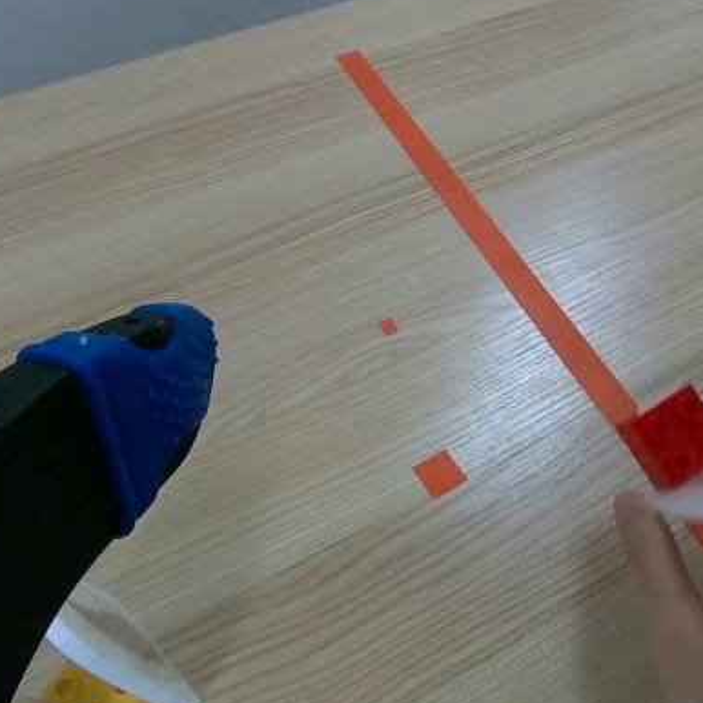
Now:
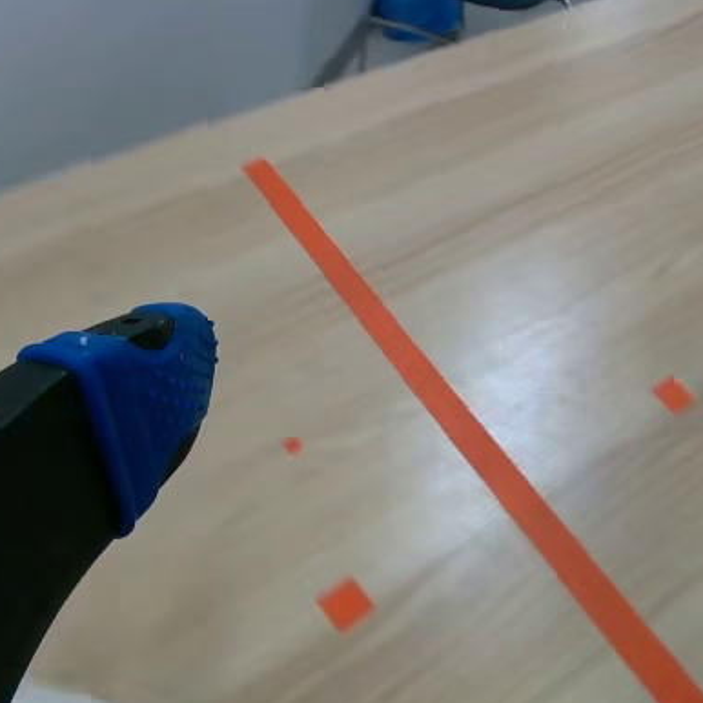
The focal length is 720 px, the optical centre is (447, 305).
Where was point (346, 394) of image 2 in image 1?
[440, 283]
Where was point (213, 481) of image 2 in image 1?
[314, 354]
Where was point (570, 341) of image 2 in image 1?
[660, 249]
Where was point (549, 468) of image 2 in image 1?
[635, 367]
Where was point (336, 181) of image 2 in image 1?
[429, 77]
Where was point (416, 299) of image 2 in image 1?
[508, 198]
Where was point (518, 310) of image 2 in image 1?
[609, 215]
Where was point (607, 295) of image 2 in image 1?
[698, 208]
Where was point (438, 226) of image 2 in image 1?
[531, 129]
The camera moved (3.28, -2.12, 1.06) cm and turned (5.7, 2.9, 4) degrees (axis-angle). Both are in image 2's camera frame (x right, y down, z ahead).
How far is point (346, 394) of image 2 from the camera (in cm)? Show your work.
In image 1: (440, 283)
Lens distortion: small
Corrected for the turn = (440, 283) rotated by (-5.7, -2.9, -4) degrees = (404, 357)
Shift in x = 404 − 346 = 58 px
Pixels from centre = 404 − 447 = -43 px
Depth = (focal length × move right − pixels from centre × move ahead) ÷ shift = (720 × 3.28 − (-43) × 1.06) ÷ 58 = (2361.6 − (-45.58)) ÷ 58 = 2407.18 ÷ 58 = 41.5 cm
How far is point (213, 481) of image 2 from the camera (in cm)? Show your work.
In image 1: (314, 354)
Lens distortion: small
Corrected for the turn = (314, 354) rotated by (-5.7, -2.9, -4) degrees = (280, 438)
Shift in x = 280 − 213 = 67 px
Pixels from centre = 280 − 447 = -167 px
Depth = (focal length × move right − pixels from centre × move ahead) ÷ shift = (720 × 3.28 − (-167) × 1.06) ÷ 67 = (2361.6 − (-177.02)) ÷ 67 = 2538.62 ÷ 67 = 37.9 cm
